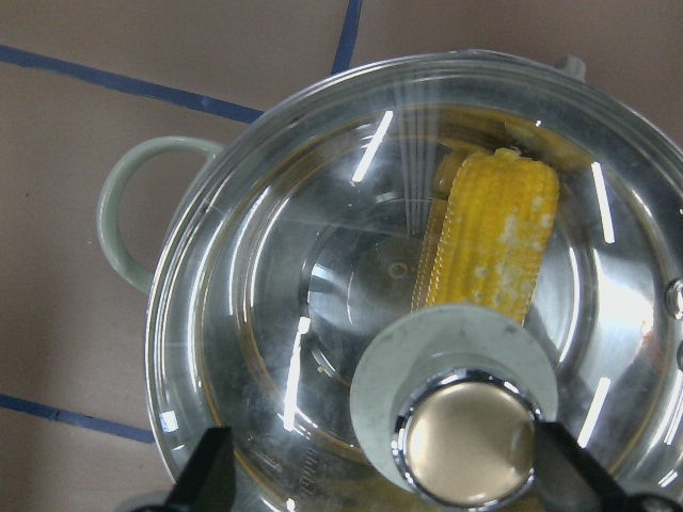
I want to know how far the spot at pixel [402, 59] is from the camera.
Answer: Its depth is about 182 mm.
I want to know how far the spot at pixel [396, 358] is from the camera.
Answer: Its depth is about 165 mm.
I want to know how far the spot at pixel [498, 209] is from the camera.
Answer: Its depth is about 229 mm.
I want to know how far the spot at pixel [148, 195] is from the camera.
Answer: Its depth is about 329 mm.
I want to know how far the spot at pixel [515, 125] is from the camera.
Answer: Its depth is about 204 mm.
